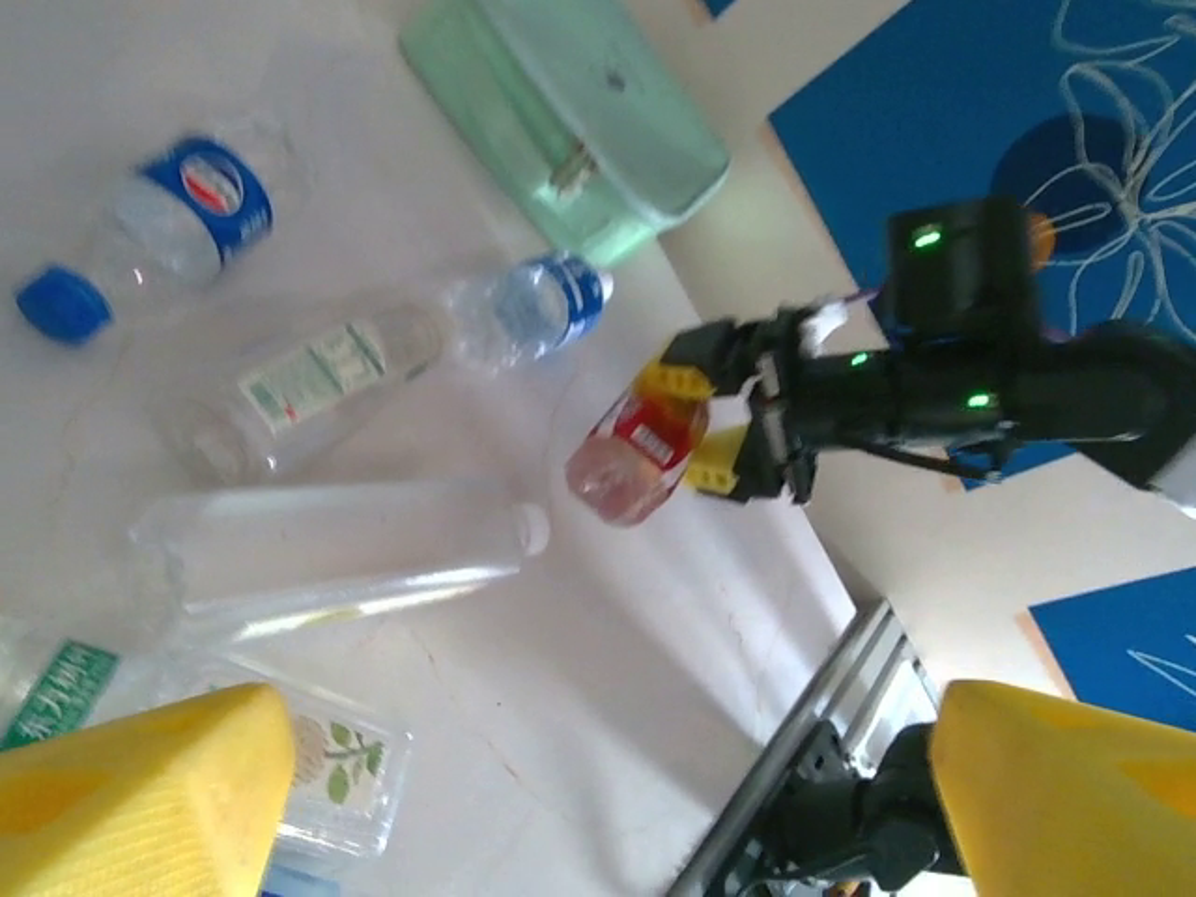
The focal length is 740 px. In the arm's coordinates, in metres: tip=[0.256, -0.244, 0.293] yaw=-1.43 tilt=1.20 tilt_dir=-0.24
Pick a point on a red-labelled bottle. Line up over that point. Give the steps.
Red-labelled bottle: pixel (628, 466)
Going straight down, the gripper lands at: (89, 864)
Gap right in the picture ≈ 0.177 m
Gap up in the picture ≈ 0.197 m
Picture right, in the arm's axes = (cos(yaw), sin(yaw)) = (cos(-1.43), sin(-1.43)) = (0.140, -0.990)
Picture up, in the arm's axes = (-sin(yaw), cos(yaw)) = (0.990, 0.140)
Move = gap right × picture right + gap up × picture up = 0.177 × (0.140, -0.990) + 0.197 × (0.990, 0.140) = (0.220, -0.148) m
Goal = tip + move = (0.256, -0.244) + (0.220, -0.148) = (0.476, -0.392) m
Distance to move = √(0.220² + (-0.148)²) = 0.265 m
Lined up before moving (within 0.02 m)? 0.265 ≥ 0.02, so no
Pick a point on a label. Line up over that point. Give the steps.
Label: pixel (197, 169)
Going straight down, the gripper lands at: (89, 864)
Gap right in the picture ≈ -0.064 m, ignoring height (the point only appears right of the landing spot because of the viewpoint)
Gap up in the picture ≈ 0.275 m
Picture right, in the arm's axes = (cos(yaw), sin(yaw)) = (cos(-1.43), sin(-1.43)) = (0.140, -0.990)
Picture up, in the arm's axes = (-sin(yaw), cos(yaw)) = (0.990, 0.140)
Move = gap right × picture right + gap up × picture up = -0.064 × (0.140, -0.990) + 0.275 × (0.990, 0.140) = (0.263, 0.102) m
Goal = tip + move = (0.256, -0.244) + (0.263, 0.102) = (0.519, -0.142) m
Distance to move = √(0.263² + 0.102²) = 0.282 m
Lined up before moving (within 0.02 m)? 0.282 ≥ 0.02, so no
